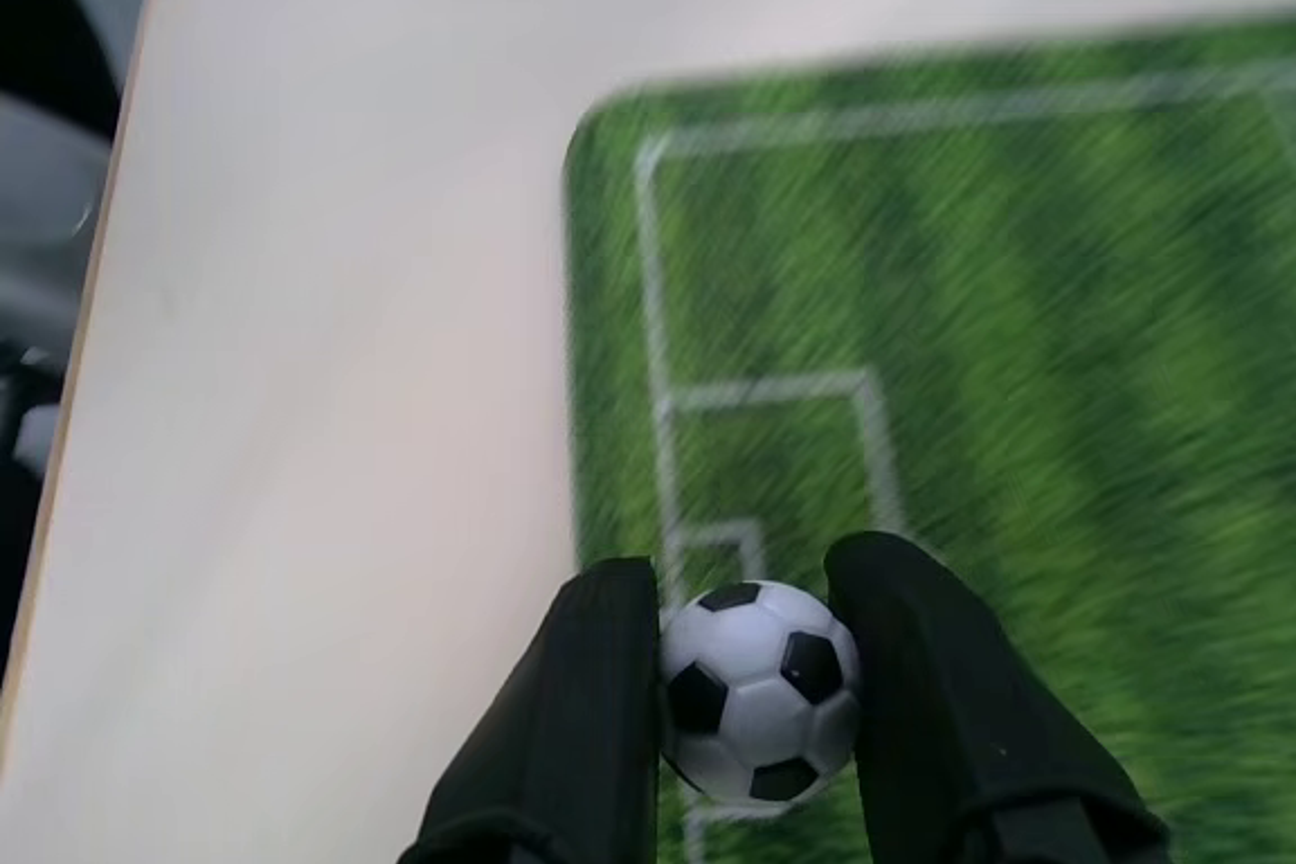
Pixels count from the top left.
need width of the soccer ball @ (759, 689)
roughly 0.7 inches
